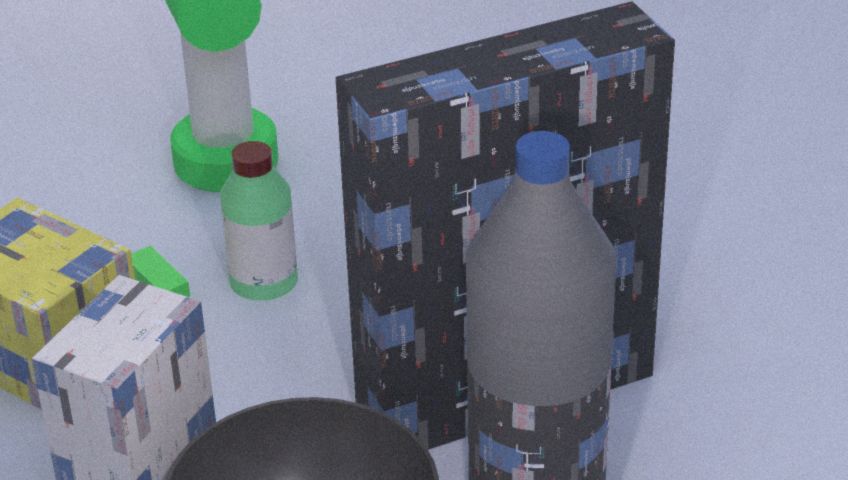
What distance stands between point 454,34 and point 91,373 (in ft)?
2.365

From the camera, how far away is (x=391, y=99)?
1125mm

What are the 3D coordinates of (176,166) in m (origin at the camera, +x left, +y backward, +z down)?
(0.208, -1.552, -0.062)

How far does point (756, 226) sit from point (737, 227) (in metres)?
0.015

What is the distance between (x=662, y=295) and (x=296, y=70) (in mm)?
454

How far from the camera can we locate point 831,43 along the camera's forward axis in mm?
1712

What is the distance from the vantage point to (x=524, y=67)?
115.1 cm

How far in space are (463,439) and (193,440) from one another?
201mm

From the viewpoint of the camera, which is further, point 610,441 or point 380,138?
point 610,441

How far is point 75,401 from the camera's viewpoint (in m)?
1.133

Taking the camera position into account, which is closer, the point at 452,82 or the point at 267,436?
the point at 452,82

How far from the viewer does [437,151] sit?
1144 mm

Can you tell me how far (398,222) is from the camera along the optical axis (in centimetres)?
116.2

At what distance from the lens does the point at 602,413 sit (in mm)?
1126

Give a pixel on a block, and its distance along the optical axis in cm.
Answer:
(158, 272), 143.6 cm

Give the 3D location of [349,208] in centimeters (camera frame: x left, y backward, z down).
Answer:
(4.8, -119.7, -2.0)

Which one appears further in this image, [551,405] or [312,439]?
[312,439]

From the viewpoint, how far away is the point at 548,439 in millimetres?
1109

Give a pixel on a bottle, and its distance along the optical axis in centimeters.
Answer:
(539, 327), 105.7 centimeters
